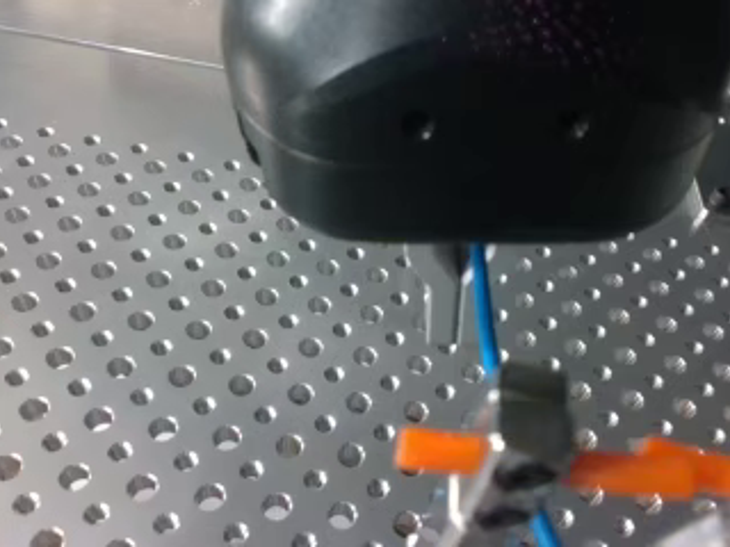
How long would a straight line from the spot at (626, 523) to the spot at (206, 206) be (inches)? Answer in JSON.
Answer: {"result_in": 7.8}
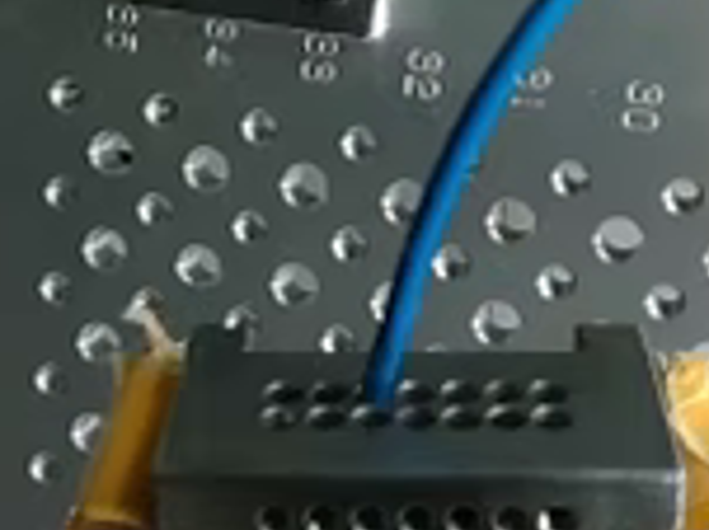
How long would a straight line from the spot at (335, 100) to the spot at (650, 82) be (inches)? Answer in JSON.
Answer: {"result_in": 2.3}
